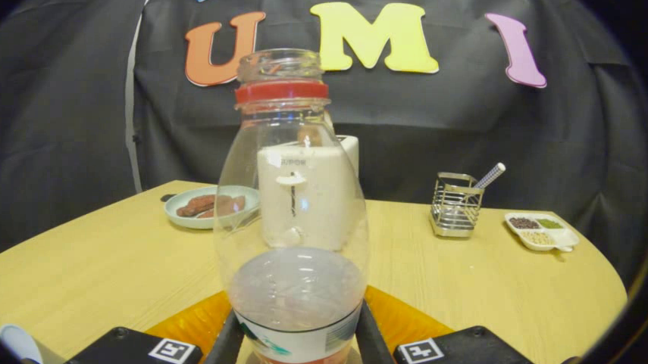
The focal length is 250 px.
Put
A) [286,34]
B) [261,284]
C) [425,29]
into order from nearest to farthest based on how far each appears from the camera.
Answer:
[261,284] → [425,29] → [286,34]

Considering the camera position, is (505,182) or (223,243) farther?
(505,182)

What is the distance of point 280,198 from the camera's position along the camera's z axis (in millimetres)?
82

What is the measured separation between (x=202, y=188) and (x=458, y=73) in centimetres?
72.1

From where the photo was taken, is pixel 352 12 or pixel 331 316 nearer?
pixel 331 316

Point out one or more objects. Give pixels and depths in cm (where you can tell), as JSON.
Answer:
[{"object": "clear bottle", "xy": [292, 214]}, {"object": "desk", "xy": [111, 267], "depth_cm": 24.8}]

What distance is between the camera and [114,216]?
0.44 meters

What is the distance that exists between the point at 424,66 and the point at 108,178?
115.4cm

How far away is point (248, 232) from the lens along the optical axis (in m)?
0.09

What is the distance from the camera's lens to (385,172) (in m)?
0.60

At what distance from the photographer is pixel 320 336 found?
3.53 inches

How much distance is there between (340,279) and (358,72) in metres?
0.62

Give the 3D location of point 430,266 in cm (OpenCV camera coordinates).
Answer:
(14.0, 12.2, 28.4)

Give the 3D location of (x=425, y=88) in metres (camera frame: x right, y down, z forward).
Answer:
(0.256, -0.265, 0.541)

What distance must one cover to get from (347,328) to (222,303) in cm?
6.8

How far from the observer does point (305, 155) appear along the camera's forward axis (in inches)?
3.32

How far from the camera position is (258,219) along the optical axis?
8.4 cm

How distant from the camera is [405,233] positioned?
37.8 cm
